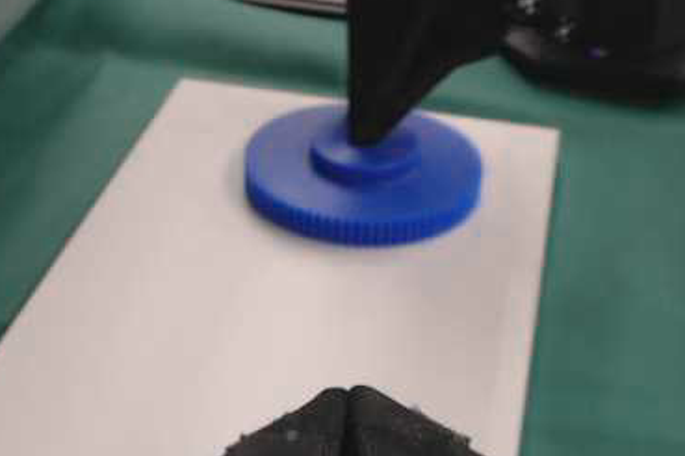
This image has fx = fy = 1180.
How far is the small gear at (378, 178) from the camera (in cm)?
55.0
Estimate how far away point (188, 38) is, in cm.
69.2
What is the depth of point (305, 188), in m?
0.54
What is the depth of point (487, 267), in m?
0.52
